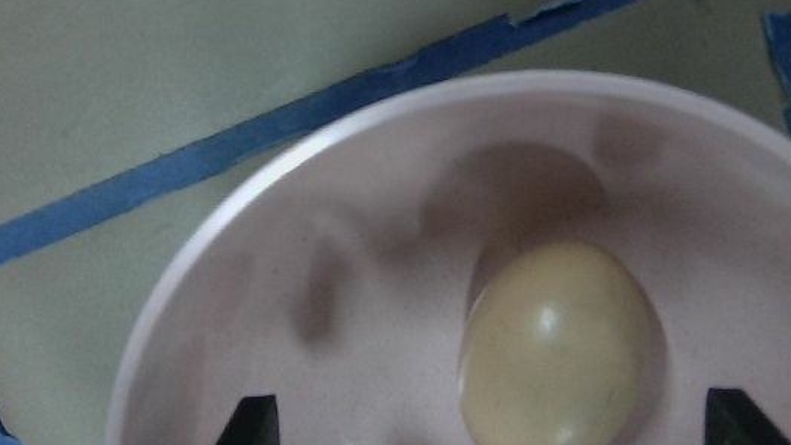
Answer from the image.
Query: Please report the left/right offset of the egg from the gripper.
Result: 1.5cm right
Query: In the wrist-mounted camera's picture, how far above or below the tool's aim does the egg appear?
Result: 2.0cm up
